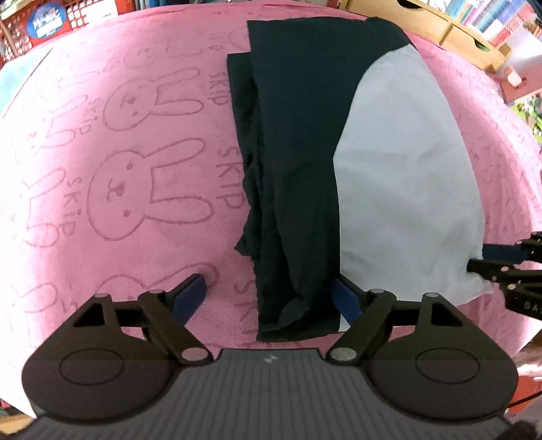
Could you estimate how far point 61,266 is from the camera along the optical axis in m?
0.097

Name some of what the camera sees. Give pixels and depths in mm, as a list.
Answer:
- pink bunny-print blanket (136,142): 133 mm

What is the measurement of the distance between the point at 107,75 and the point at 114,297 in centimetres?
17.6

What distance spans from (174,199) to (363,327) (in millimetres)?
106

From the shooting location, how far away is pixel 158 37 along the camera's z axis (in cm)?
17.7

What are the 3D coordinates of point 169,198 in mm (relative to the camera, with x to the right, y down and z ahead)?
(-55, -12, 125)

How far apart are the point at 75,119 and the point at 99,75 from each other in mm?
55

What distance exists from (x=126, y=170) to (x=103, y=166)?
0.056 ft

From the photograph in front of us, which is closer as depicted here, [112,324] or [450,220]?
[112,324]

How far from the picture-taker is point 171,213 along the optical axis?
12.3cm

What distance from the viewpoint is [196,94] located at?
0.506 ft

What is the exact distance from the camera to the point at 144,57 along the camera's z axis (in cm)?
16.4

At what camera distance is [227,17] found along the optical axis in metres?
0.203

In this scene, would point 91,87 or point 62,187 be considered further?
point 91,87

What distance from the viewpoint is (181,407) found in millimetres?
39

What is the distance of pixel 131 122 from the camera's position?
13.8 centimetres

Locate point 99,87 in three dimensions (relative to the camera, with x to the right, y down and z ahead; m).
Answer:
(-0.139, -0.105, 0.144)

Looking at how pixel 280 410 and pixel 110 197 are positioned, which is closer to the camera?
pixel 280 410
